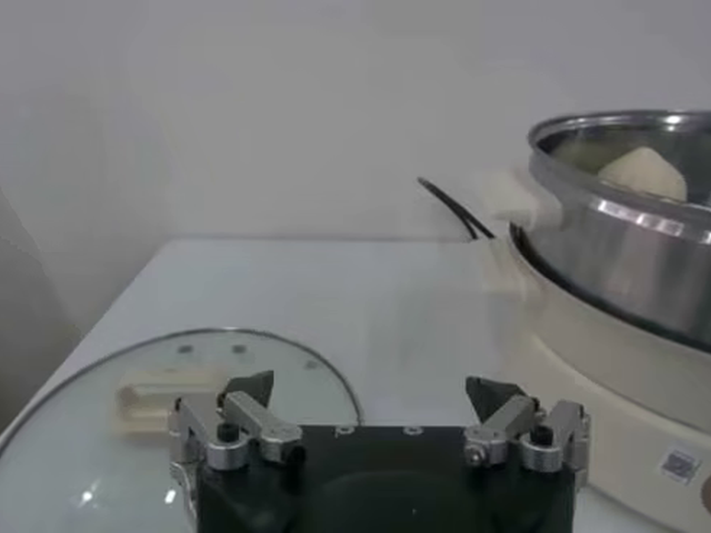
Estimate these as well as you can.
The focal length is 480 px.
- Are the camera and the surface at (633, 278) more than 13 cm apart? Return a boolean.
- True
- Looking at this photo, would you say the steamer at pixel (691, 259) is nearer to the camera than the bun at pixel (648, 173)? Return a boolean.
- True
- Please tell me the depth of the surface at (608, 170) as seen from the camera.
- 41.2 cm.
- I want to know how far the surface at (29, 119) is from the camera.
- 62.9 cm.
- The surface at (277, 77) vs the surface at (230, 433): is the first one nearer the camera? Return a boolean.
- False
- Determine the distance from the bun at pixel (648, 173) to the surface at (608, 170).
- 3.0 cm.
